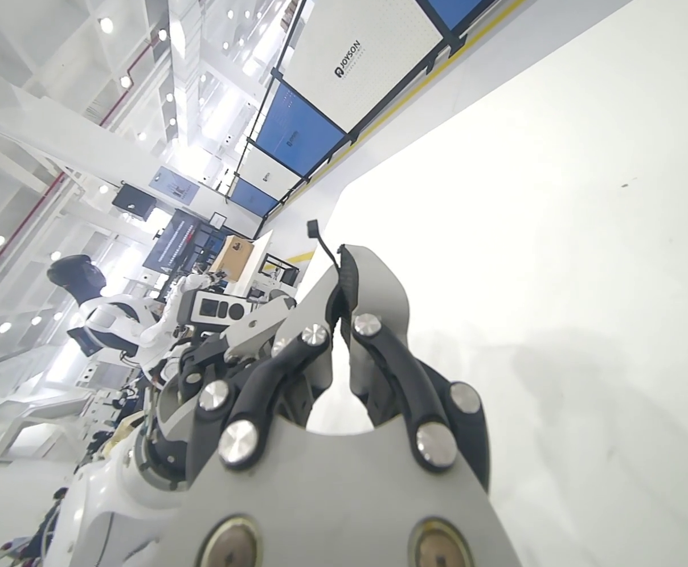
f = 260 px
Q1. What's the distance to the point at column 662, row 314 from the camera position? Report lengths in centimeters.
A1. 13.6 cm

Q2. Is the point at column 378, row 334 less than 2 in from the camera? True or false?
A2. False

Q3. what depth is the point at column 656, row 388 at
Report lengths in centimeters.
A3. 13.0 cm

